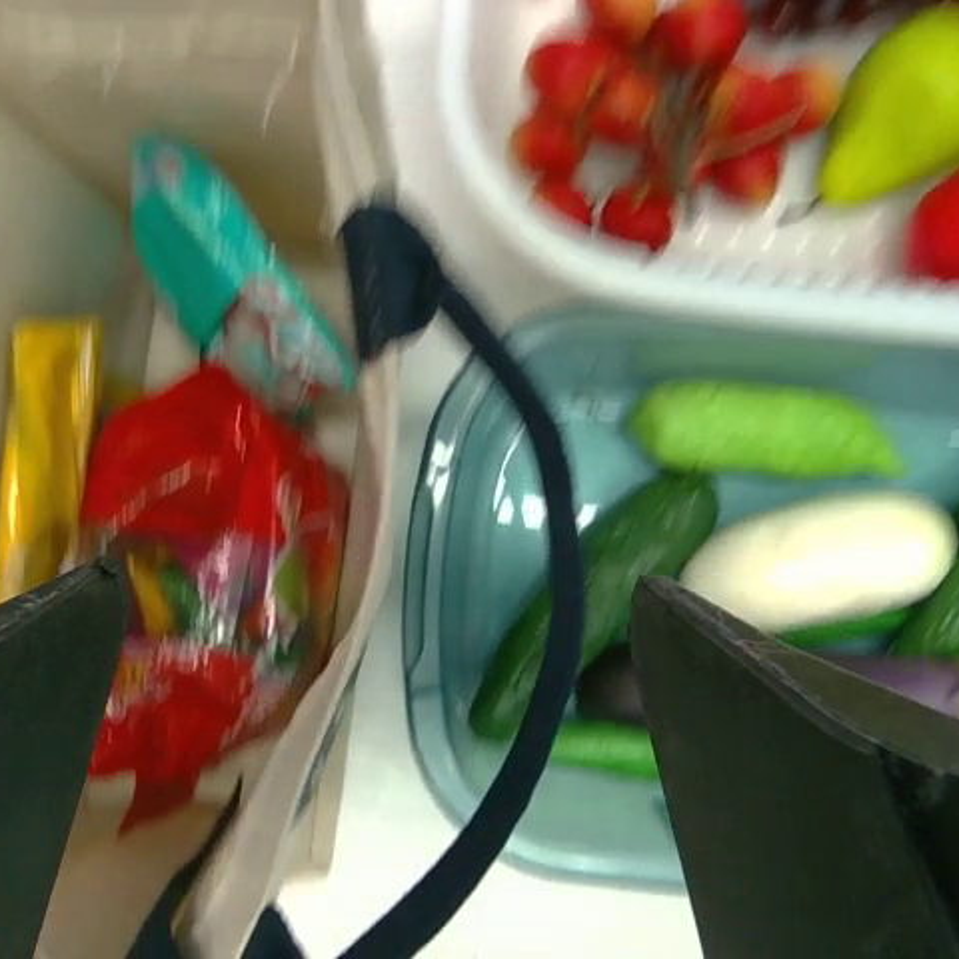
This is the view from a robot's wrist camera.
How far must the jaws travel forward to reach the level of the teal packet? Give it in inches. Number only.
7.8
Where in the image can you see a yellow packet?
46,450
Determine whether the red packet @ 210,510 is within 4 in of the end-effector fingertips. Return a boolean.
false
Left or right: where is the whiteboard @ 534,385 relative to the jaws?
no whiteboard in this image
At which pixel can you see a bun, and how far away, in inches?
not found
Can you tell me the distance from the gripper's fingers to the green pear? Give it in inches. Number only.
15.8
